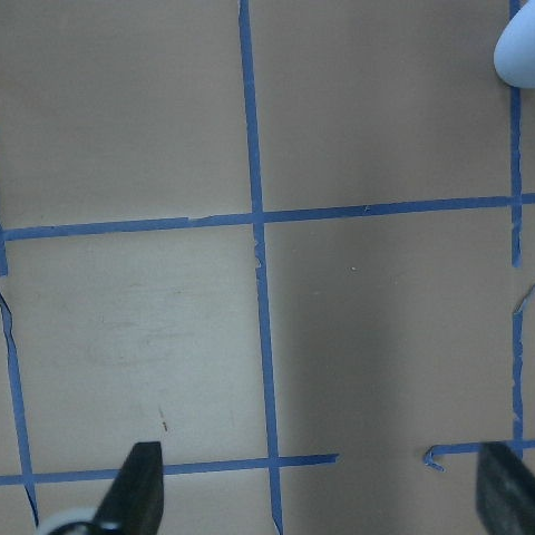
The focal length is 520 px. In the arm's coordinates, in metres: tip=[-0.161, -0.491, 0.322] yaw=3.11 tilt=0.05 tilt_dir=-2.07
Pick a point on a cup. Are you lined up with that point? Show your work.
Cup: at (529, 61)
Spot straight below the gripper: (284, 306)
Offset right in the image ≈ 0.192 m
Offset up in the image ≈ 0.197 m
Image right, in the arm's axes = (cos(yaw), sin(yaw)) = (cos(3.11), sin(3.11)) = (-1.000, 0.032)
Image up, in the arm's axes = (-sin(yaw), cos(yaw)) = (-0.032, -1.000)
Move = offset right × image right + offset up × image up = 0.192 × (-1.000, 0.032) + 0.197 × (-0.032, -1.000) = (-0.198, -0.191) m
Target = tip + move = (-0.161, -0.491) + (-0.198, -0.191) = (-0.359, -0.682) m
Length of the move = √((-0.198)² + (-0.191)²) = 0.275 m
Lined up (within 0.02 m)? 0.275 ≥ 0.02, so no
